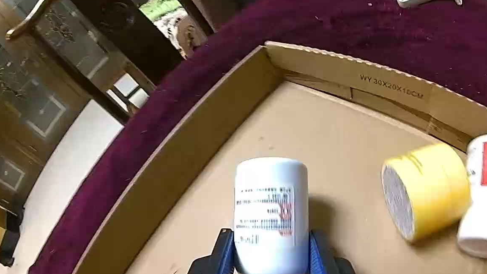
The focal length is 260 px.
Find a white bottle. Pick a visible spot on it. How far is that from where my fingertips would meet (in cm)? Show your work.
Where the fingertips would meet: pixel (271, 244), depth: about 12.9 cm
White bottle: pixel (272, 187), depth: about 10.1 cm
Forward = object depth - fingertip depth = 10.1 - 12.9 = -2.8 cm
Right of the fingertips: about 0.0 cm
Down from the fingertips: about -3.1 cm
Straight-line distance = sqrt(forward^2 + right^2 + down^2) = sqrt((-2.8)^2 + 0.0^2 + (-3.1)^2) = 4.2 cm
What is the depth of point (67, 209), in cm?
22.2
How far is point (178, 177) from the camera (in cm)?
16.9
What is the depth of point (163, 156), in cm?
15.7
